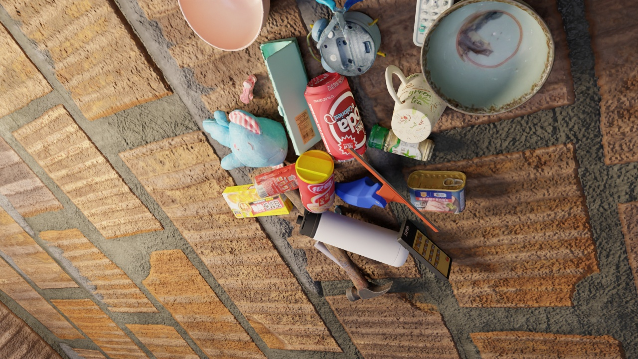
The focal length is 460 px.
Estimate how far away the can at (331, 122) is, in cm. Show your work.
Edge pixels: (320, 74), (351, 159)
Real span: about 15.4 cm
Span in pixels = sqrt((351 - 320)^2 + (159 - 74)^2) = 90 px
Depth = focal length * real span / span in pixels = 460 * 15.4 / 90 = 78.7 cm
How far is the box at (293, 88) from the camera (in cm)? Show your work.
Edge pixels: (276, 39), (308, 149)
Real span: about 19.6 cm
Span in pixels = sqrt((308 - 276)^2 + (149 - 39)^2) = 115 px
Depth = focal length * real span / span in pixels = 460 * 19.6 / 115 = 78.4 cm
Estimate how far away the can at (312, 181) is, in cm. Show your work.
Edge pixels: (314, 149), (316, 213)
Real span: about 11.7 cm
Span in pixels = sqrt((316 - 314)^2 + (213 - 149)^2) = 64 px
Depth = focal length * real span / span in pixels = 460 * 11.7 / 64 = 84.1 cm
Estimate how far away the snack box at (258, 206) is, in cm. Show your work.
Edge pixels: (227, 203), (287, 198)
Real span: about 13.6 cm
Span in pixels = sqrt((287 - 227)^2 + (203 - 198)^2) = 60 px
Depth = focal length * real span / span in pixels = 460 * 13.6 / 60 = 104.3 cm
